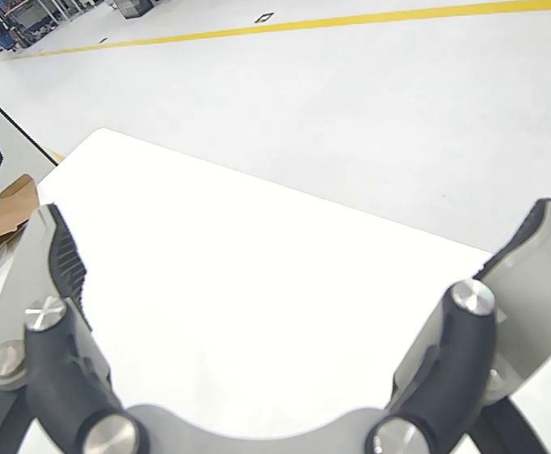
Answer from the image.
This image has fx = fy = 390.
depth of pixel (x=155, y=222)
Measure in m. 0.54
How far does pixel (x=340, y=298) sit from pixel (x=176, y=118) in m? 2.01
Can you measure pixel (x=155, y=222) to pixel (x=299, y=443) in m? 0.50
